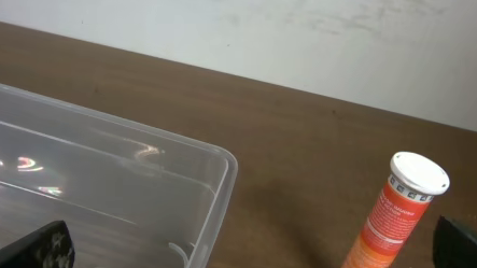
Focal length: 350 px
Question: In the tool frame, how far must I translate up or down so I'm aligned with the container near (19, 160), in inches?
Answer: 3.6 in down

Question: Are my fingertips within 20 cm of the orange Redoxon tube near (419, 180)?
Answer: Yes

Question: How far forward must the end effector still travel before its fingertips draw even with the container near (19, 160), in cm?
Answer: 18.2 cm

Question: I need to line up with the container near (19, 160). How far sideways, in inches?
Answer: 7.5 in to the left

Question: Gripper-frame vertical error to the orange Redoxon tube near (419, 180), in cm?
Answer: 4.9 cm down

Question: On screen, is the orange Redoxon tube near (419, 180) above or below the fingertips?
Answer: Above

